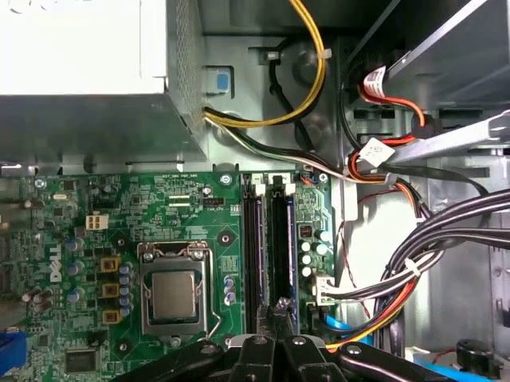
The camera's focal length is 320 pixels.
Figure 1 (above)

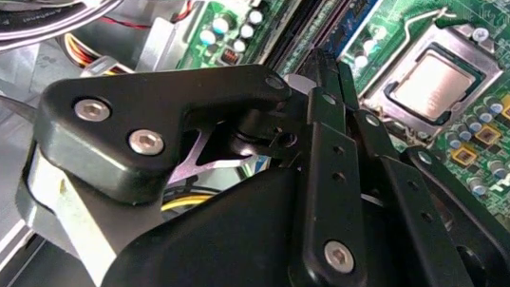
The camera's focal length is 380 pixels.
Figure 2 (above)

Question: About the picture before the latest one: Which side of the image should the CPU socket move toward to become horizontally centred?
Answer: right

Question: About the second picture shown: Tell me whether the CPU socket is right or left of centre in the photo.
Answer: right

